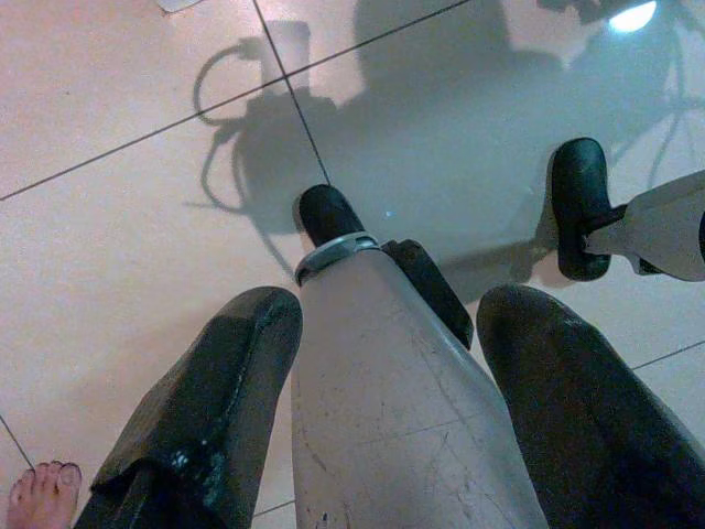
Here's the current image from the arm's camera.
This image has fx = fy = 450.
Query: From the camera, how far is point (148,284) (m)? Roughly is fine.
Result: 0.61 meters
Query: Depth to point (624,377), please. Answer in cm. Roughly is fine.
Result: 7 centimeters
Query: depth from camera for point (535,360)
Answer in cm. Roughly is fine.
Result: 8 centimeters
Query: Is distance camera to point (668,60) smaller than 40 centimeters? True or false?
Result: False
